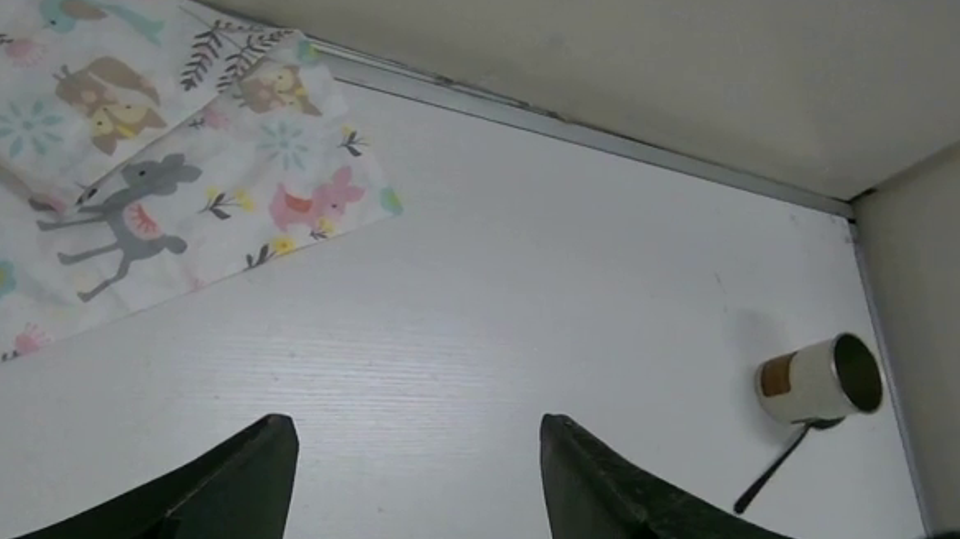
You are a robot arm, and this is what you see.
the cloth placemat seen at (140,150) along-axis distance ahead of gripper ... 11 inches.
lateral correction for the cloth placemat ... Left.
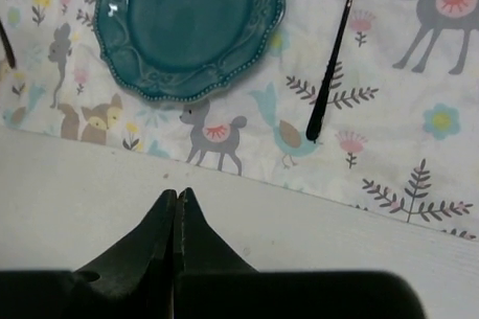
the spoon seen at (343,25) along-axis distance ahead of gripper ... 8 inches.
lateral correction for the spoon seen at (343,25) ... Right.
